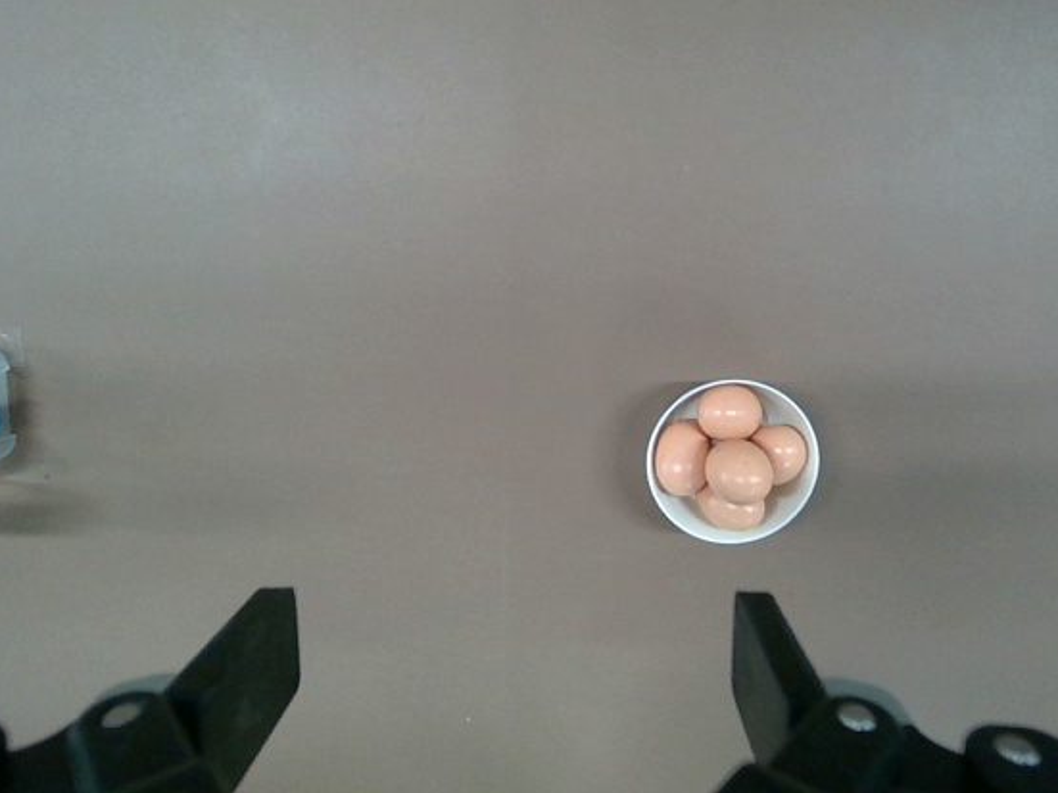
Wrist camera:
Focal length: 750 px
Query: Suppose the orange-brown egg seen at (730, 409) moved straight down the image without any sideways drift. Would it end up in the left half of the frame? Answer in JSON.
Result: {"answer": "no"}
Query: Would pulling the orange-brown egg seen at (730, 409) to the left bring it closer to the centre of the photo? Answer in JSON.
Result: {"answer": "yes"}
